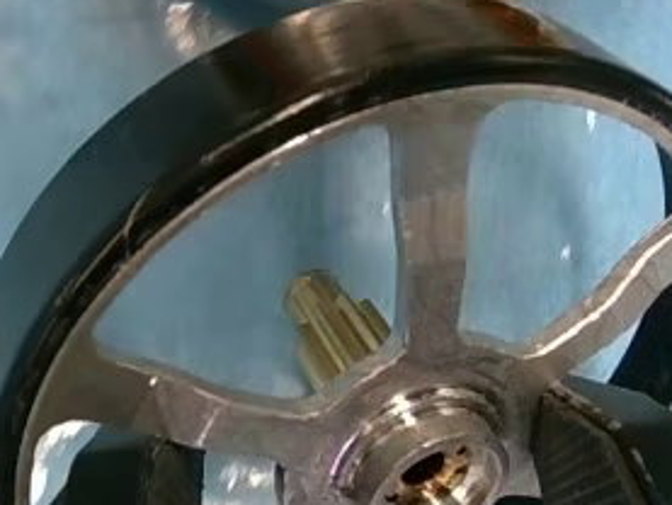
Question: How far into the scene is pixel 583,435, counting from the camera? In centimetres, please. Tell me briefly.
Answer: Pixel 583,435 lies at roughly 8.7 cm from the camera.

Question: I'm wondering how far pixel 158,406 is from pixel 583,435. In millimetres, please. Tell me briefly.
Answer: Between pixel 583,435 and pixel 158,406, the distance is 39 mm.

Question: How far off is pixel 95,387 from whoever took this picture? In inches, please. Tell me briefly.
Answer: In this image, the depth of pixel 95,387 is roughly 3.3 in.

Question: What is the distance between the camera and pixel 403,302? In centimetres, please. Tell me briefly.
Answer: The distance between the lens and pixel 403,302 is 9.2 cm.

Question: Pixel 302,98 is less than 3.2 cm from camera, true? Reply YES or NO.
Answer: NO

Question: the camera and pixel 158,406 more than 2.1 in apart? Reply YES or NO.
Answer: YES

